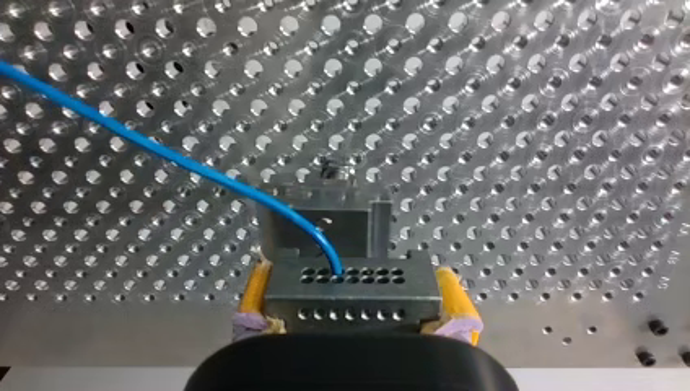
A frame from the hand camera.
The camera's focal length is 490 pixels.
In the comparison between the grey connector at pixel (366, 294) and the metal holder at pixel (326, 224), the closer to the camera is the grey connector.
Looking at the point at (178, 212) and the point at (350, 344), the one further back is the point at (178, 212).
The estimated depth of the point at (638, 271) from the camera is 304 mm.
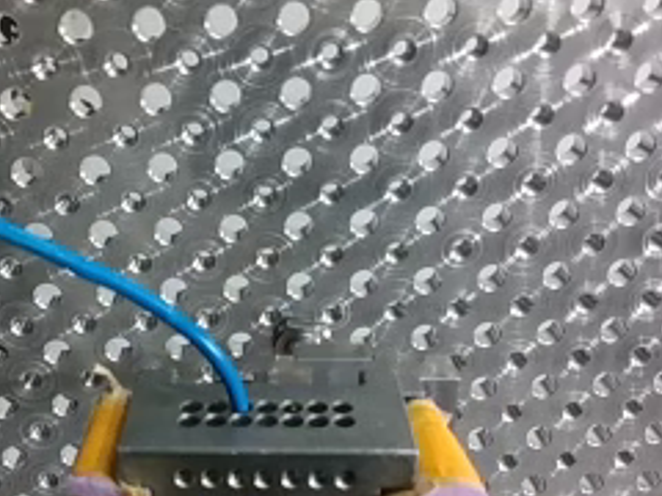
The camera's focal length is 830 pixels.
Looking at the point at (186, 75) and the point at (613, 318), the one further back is the point at (613, 318).
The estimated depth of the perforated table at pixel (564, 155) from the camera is 254 mm.
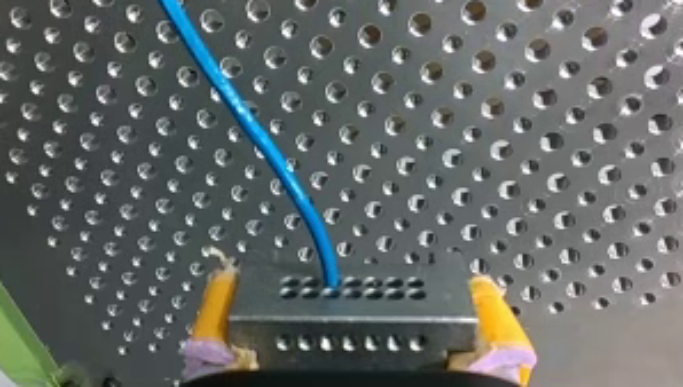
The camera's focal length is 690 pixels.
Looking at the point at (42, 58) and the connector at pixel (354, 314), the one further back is the point at (42, 58).
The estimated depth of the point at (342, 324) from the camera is 113 mm.
